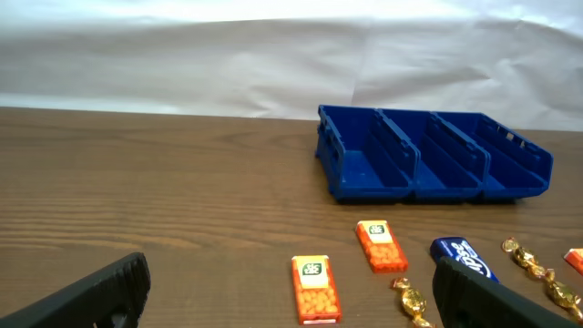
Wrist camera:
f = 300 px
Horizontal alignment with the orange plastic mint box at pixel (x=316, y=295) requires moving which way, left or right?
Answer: right
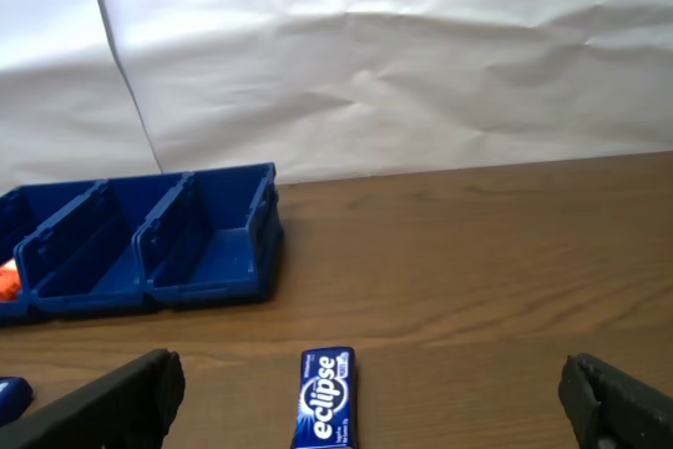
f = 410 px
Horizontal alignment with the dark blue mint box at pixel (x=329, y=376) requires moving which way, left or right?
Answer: left
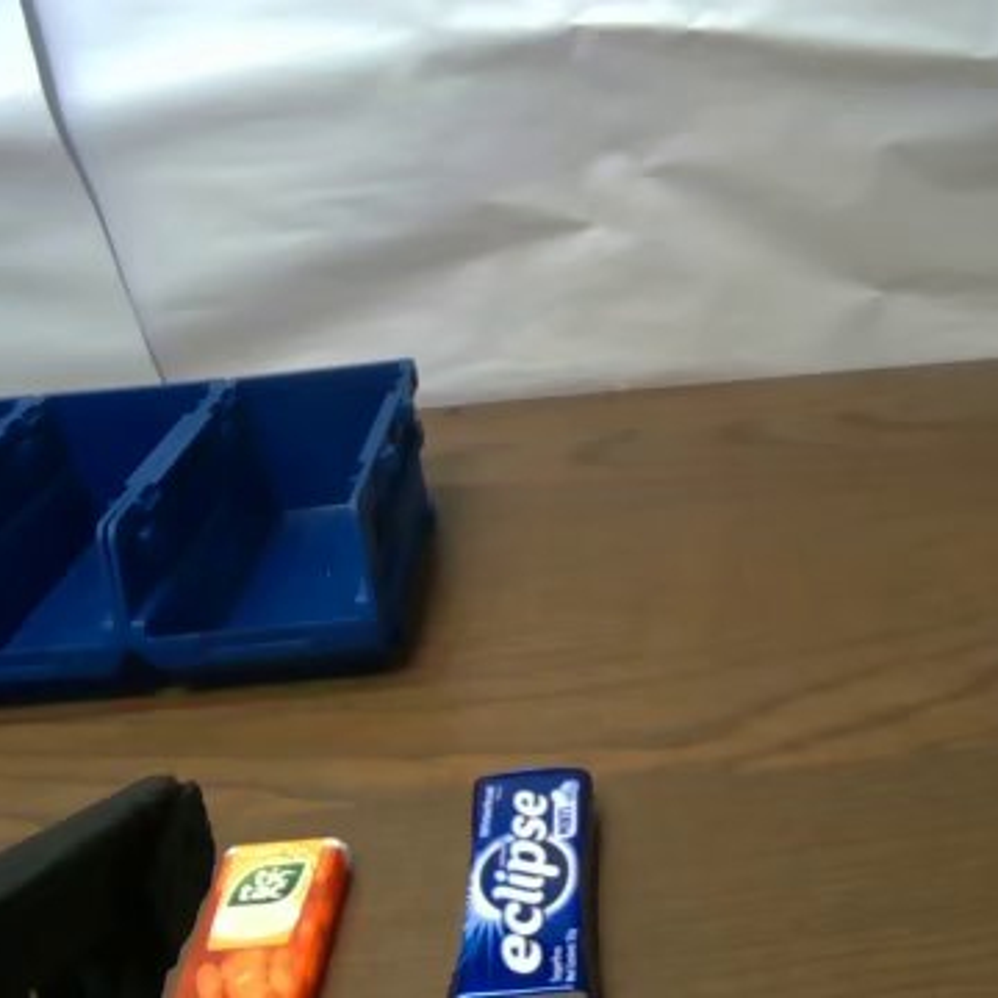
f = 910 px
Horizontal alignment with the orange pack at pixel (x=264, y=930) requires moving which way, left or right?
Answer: left
